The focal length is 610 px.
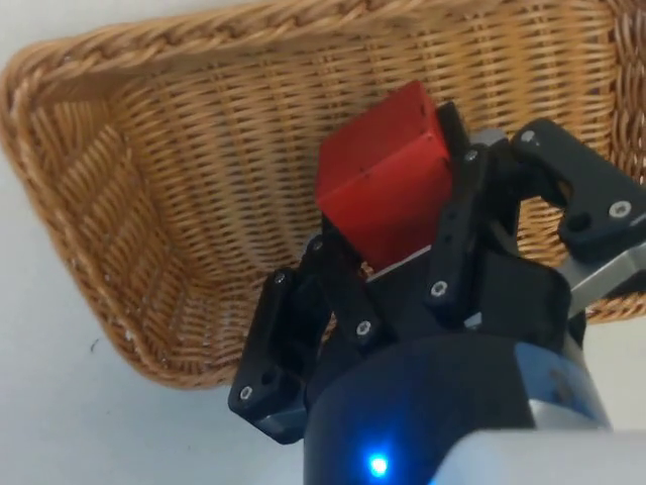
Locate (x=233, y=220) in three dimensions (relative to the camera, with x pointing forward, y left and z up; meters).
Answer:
(0.333, 0.050, 0.018)

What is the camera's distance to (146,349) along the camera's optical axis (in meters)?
0.32

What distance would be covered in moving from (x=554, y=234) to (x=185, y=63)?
0.22 meters

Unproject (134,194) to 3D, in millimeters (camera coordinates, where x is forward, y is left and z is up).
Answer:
(310, 96, 30)

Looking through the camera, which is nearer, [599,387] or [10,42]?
[10,42]

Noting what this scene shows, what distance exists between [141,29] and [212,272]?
159 mm

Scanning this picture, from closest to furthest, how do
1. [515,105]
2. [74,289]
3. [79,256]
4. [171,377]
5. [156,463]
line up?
[79,256], [515,105], [171,377], [74,289], [156,463]

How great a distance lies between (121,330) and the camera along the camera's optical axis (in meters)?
0.31

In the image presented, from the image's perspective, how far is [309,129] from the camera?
0.996ft

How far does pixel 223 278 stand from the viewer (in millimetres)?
357

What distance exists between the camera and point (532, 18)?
27.9 centimetres

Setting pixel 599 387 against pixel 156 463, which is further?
pixel 156 463

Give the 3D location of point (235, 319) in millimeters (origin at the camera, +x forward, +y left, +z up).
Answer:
(350, 51, -38)

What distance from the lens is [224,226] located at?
0.34 meters

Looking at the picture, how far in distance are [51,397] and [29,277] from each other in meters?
0.11

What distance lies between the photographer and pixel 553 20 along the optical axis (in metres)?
0.28

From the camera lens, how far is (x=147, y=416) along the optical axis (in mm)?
454

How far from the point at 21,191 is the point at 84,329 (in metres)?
0.11

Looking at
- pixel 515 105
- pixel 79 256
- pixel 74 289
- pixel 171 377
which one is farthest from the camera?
pixel 74 289

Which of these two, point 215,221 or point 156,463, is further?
point 156,463

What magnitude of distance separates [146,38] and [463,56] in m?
0.14

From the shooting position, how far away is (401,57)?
285mm

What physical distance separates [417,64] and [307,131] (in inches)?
2.41
